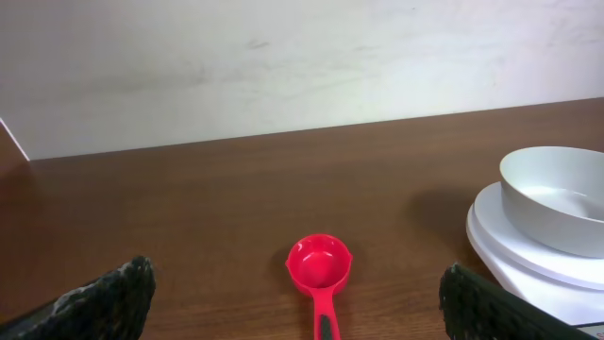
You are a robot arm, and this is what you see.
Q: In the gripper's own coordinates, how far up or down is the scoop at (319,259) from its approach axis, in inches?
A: Down: 5.6 inches
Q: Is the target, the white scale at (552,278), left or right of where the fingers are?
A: Right
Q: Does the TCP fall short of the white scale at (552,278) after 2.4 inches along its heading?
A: Yes
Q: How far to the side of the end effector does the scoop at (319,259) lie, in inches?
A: Right: 0.7 inches
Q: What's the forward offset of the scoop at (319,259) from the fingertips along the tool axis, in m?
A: 0.164 meters
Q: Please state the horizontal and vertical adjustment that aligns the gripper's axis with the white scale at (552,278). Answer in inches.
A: Right: 7.9 inches / down: 4.4 inches
